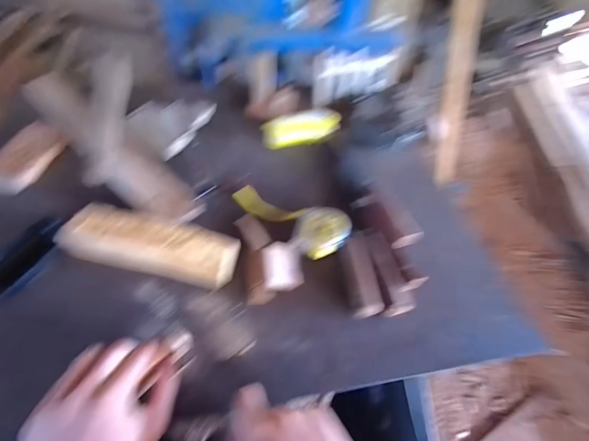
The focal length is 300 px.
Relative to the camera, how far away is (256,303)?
0.38 meters

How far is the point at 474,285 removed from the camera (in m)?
0.46

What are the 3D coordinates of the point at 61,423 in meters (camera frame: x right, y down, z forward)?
(-0.184, 0.160, 0.235)

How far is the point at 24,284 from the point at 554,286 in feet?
6.07

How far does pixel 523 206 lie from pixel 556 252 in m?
0.27

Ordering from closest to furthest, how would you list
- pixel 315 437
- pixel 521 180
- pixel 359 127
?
pixel 315 437 < pixel 359 127 < pixel 521 180

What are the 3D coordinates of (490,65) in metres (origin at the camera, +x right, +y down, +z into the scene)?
(1.201, -0.949, 1.825)

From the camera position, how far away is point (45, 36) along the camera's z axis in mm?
1583

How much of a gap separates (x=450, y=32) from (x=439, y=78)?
0.30 m

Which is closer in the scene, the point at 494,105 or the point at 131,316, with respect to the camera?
the point at 131,316

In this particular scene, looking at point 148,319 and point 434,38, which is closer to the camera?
point 148,319

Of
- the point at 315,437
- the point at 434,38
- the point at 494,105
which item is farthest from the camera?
the point at 494,105

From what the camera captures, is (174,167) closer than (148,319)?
No

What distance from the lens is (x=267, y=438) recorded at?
250 mm

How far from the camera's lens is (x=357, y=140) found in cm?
58.8

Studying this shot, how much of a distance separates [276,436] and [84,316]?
27.0 centimetres

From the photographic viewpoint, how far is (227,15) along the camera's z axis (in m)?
0.73

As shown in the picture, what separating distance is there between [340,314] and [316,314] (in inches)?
1.22

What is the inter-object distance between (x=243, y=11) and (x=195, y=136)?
0.42 metres

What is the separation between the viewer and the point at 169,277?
381mm

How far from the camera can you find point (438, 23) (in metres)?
1.22

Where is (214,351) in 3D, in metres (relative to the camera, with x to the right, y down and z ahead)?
(-0.092, 0.152, 0.346)

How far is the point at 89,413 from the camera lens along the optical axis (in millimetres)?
240
